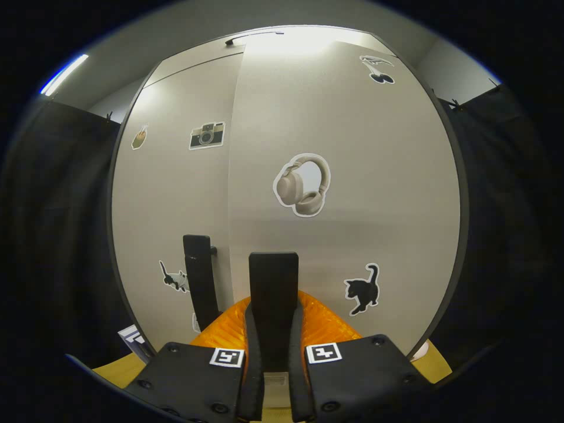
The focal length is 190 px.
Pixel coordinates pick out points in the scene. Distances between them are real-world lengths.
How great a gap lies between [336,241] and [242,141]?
5.82 inches

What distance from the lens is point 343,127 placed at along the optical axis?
0.174m

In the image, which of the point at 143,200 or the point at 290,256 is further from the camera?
the point at 143,200

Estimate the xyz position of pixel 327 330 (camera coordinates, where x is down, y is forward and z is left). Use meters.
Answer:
(0.079, 0.088, -0.028)

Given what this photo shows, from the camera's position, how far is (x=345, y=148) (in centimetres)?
17.3

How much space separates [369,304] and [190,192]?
0.245 m

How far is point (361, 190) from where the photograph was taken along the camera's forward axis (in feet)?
0.562

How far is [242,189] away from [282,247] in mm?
73

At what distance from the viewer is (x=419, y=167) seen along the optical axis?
6.56 inches

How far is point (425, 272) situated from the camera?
16.2 cm

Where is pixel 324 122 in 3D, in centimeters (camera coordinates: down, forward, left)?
(-10.6, 17.5, -4.5)

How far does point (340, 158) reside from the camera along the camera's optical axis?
173mm

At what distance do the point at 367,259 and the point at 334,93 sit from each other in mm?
212

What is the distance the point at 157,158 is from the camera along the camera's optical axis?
0.649 ft

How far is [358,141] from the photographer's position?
0.566 feet

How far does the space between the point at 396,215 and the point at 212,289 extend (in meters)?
0.205

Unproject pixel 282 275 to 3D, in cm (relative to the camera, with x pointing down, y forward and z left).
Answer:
(4.9, 11.9, -0.1)

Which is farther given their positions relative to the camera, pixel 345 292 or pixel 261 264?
pixel 345 292

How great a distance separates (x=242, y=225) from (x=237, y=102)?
161 millimetres

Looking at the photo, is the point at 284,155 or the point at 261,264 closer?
the point at 261,264

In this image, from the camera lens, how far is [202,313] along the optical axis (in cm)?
16.4
